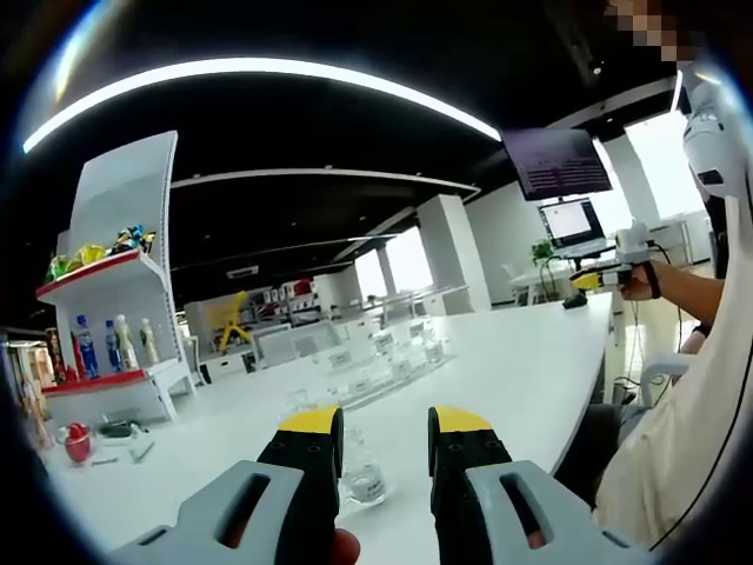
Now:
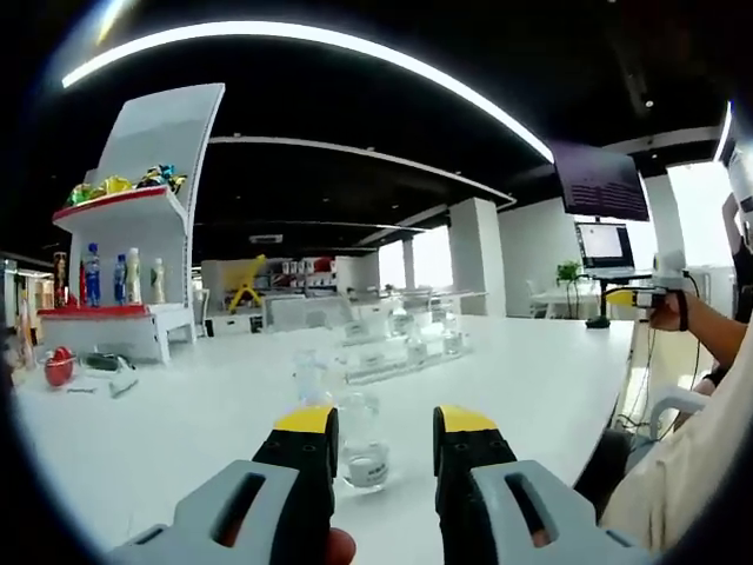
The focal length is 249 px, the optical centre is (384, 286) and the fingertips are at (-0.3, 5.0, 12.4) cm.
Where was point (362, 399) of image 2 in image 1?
[350, 433]
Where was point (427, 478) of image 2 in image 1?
[421, 488]
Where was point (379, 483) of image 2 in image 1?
[377, 497]
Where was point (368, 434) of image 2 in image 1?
[362, 458]
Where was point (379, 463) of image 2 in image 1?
[375, 480]
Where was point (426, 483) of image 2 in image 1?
[420, 493]
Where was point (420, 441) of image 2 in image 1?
[413, 452]
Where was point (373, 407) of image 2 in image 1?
[359, 440]
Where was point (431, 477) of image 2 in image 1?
[425, 481]
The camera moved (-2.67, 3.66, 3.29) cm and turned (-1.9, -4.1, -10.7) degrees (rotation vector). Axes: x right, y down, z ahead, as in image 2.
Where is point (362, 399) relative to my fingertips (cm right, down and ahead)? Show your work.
In image 1: (350, 433)
Lens distortion: too large to triangulate
Estimated depth ≈ 18.2 cm
Right of the camera ≈ -1.7 cm
Down from the camera ≈ 8.9 cm
From the fingertips = (right, down, depth) - fingertips = (-1.7, 8.9, 18.2) - (-0.3, 5.0, 12.4) = (-1.4, 3.9, 5.8) cm
Between the fingers? no
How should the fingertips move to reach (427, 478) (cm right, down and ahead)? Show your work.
In image 1: (421, 488)
Lens distortion: too large to triangulate
Estimated depth ≈ 17.8 cm
Right of the camera ≈ 4.0 cm
Down from the camera ≈ 17.8 cm
From the fingertips = (right, down, depth) - fingertips = (4.0, 17.8, 17.8) - (-0.3, 5.0, 12.4) = (4.3, 12.8, 5.4) cm
Between the fingers? no
